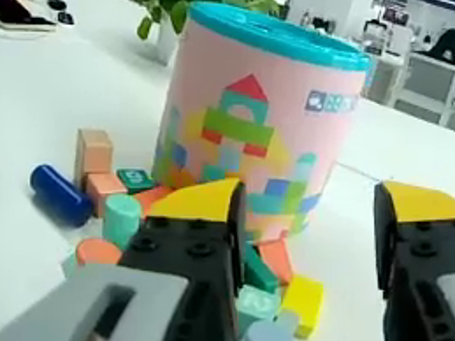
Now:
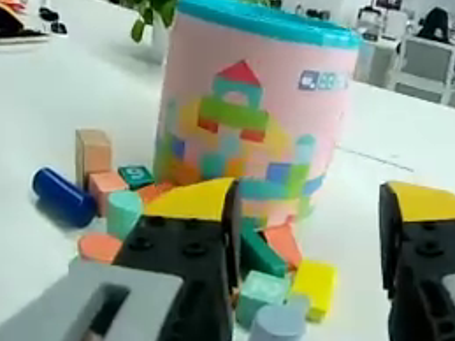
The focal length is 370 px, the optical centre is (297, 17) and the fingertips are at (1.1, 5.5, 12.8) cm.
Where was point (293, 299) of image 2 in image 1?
[283, 315]
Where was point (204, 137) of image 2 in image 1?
[207, 148]
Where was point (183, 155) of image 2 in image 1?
[184, 164]
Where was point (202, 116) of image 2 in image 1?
[207, 128]
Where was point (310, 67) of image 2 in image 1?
[317, 88]
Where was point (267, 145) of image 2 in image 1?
[269, 160]
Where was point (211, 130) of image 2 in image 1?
[214, 142]
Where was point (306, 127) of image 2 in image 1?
[308, 145]
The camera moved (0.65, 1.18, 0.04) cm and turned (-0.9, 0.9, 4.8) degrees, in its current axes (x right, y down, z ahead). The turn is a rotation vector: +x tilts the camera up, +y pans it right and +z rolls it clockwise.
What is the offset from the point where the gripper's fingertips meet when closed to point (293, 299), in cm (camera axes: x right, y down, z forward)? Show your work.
Match in image 1: (283, 315)
Lens distortion: too large to triangulate
Depth ~ 19.3 cm
Right of the camera ~ -0.3 cm
Down from the camera ~ 18.7 cm
From the fingertips = (right, down, depth) - fingertips = (-0.3, 18.7, 19.3) - (1.1, 5.5, 12.8) = (-1.4, 13.2, 6.5) cm
Between the fingers? no
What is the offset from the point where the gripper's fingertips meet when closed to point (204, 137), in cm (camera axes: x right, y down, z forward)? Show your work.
Match in image 1: (207, 148)
Lens distortion: too large to triangulate
Depth ~ 30.9 cm
Right of the camera ~ -8.3 cm
Down from the camera ~ 10.7 cm
From the fingertips = (right, down, depth) - fingertips = (-8.3, 10.7, 30.9) - (1.1, 5.5, 12.8) = (-9.4, 5.2, 18.1) cm
Between the fingers? no
